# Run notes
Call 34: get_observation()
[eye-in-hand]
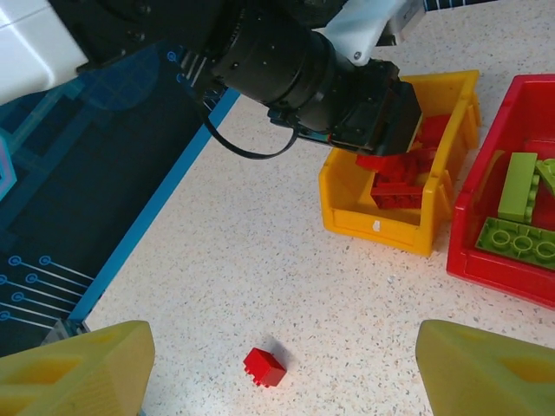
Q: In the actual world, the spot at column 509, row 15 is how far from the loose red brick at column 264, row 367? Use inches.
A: 20.8 inches
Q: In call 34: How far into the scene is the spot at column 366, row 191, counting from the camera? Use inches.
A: 16.2 inches
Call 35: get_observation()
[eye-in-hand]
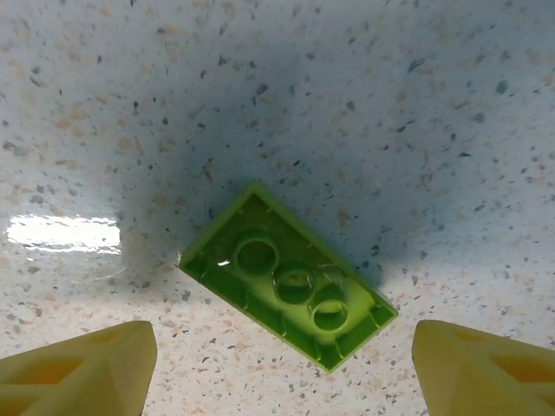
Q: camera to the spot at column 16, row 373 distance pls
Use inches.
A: 2.5 inches
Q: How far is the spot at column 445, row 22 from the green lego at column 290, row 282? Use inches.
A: 3.4 inches
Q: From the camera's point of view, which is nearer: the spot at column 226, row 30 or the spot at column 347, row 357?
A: the spot at column 226, row 30
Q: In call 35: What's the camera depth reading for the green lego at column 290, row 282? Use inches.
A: 4.1 inches
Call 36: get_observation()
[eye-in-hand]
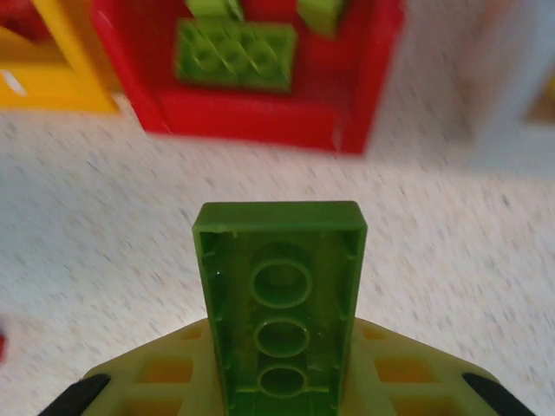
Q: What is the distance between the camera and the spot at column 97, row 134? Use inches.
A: 8.7 inches
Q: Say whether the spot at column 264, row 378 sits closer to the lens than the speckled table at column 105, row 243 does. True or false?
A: true
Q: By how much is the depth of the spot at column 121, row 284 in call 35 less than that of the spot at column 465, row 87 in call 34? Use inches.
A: 8.3 inches
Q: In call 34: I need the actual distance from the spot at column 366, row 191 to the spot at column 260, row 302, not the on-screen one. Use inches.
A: 7.3 inches
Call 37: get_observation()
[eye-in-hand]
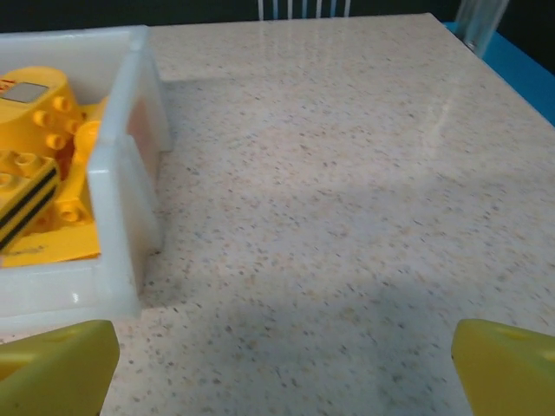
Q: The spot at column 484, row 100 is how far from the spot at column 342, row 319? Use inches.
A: 10.2 inches
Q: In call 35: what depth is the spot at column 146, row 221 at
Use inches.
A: 4.0 inches
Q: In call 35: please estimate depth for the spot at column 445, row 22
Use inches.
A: 3.6 inches
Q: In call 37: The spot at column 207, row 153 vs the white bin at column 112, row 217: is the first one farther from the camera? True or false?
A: true
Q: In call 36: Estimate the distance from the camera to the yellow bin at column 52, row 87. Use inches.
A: 7.1 inches
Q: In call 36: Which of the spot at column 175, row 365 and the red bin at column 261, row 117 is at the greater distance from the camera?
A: the red bin at column 261, row 117
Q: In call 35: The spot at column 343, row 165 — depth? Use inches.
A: 4.1 inches
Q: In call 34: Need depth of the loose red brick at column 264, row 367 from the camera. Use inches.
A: 13.3 inches
